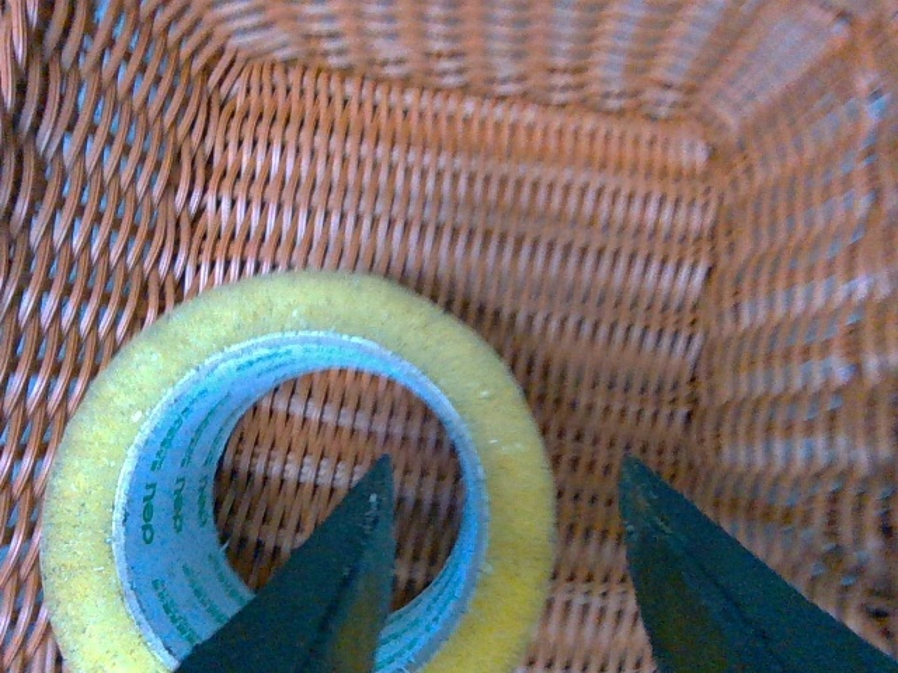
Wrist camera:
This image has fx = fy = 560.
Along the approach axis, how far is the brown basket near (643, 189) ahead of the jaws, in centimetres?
For the fingertips to be even with the brown basket near (643, 189), the arm must advance 10.7 cm.
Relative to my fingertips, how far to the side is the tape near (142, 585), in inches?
The left/right gap between the gripper fingers and the tape near (142, 585) measures 2.9 in left.
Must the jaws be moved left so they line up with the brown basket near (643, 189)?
No
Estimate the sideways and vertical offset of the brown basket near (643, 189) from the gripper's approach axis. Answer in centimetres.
To center the brown basket near (643, 189) on the tool axis, the gripper moves 5.5 cm right and 2.2 cm up.
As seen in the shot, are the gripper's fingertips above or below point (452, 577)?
In the shot, the gripper's fingertips are above point (452, 577).
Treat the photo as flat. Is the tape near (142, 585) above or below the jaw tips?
The tape near (142, 585) appears below the jaw tips in the photo.
